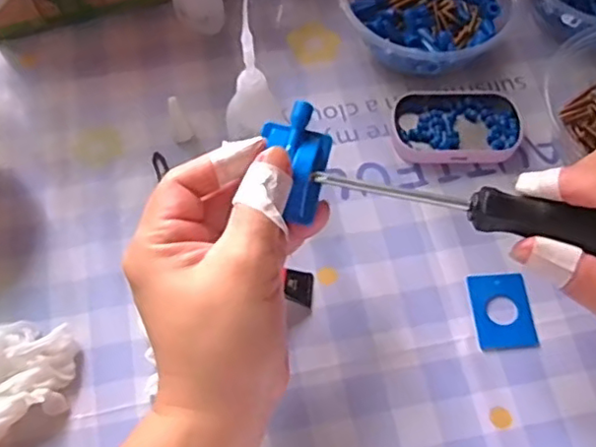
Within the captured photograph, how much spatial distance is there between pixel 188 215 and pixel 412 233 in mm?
149

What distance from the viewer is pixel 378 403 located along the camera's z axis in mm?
324

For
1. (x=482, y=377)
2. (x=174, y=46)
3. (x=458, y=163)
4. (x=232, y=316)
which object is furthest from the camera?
(x=174, y=46)

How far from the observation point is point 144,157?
0.389 m

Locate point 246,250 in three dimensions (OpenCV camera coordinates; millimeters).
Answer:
(-21, 11, 251)

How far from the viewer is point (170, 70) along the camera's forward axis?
0.419 m

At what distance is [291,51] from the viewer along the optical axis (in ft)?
1.396

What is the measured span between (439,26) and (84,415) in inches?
12.75

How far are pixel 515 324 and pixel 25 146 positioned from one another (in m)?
0.315

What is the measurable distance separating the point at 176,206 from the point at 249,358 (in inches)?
2.95

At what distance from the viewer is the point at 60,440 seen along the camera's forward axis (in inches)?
12.48

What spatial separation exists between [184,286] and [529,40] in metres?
0.312

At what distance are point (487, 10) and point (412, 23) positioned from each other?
0.161 feet

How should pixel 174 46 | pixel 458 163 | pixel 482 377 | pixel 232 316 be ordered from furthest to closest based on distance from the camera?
pixel 174 46 → pixel 458 163 → pixel 482 377 → pixel 232 316

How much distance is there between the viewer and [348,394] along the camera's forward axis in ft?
1.070

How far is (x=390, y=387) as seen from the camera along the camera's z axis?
0.328 metres

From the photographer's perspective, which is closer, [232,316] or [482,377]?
[232,316]

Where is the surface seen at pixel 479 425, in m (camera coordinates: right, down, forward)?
(0.094, 0.105, 0.318)

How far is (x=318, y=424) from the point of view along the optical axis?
1.046 ft

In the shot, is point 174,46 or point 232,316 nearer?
point 232,316

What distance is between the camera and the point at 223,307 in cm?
24.1

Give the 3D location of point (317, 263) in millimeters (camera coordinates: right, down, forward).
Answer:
(11, 23, 357)
